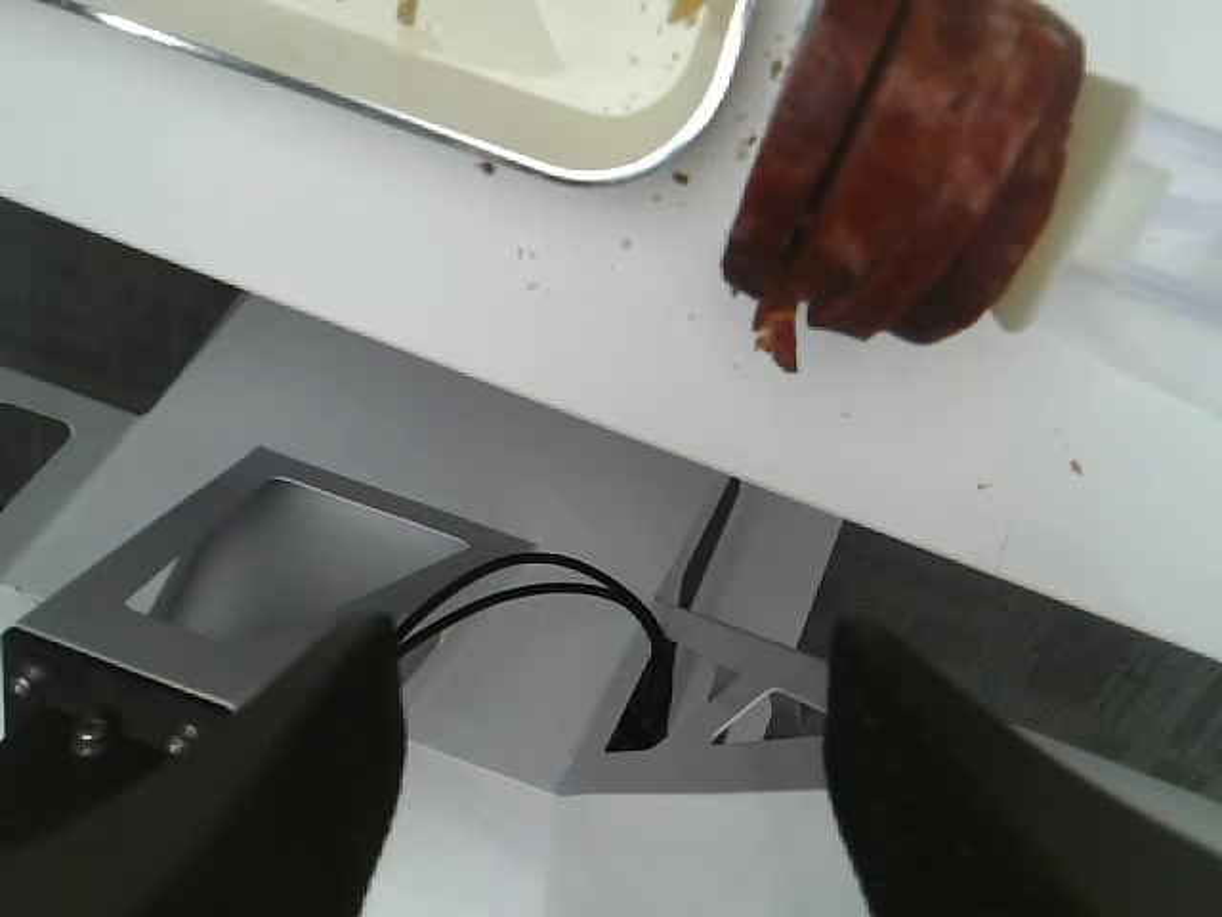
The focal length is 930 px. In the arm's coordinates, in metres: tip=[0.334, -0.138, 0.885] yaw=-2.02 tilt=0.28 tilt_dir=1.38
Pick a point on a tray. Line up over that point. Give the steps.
Tray: at (575, 90)
Where the gripper would land: (745, 361)
Offset right in the picture: about -0.041 m
Offset up in the picture: about 0.059 m
Picture right, in the arm's axes = (cos(yaw), sin(yaw)) = (cos(-2.02), sin(-2.02)) = (-0.434, -0.901)
Picture up, in the arm's axes = (-sin(yaw), cos(yaw)) = (0.901, -0.434)
Move = offset right * picture right + offset up * picture up = -0.041 * (-0.434, -0.901) + 0.059 * (0.901, -0.434) = (0.071, 0.011) m
Goal = tip + move = (0.334, -0.138) + (0.071, 0.011) = (0.405, -0.127) m
Length of the move = sqrt(0.071^2 + 0.011^2) = 0.072 m
Already lined up (within 0.02 m)? 0.072 >= 0.02, so no
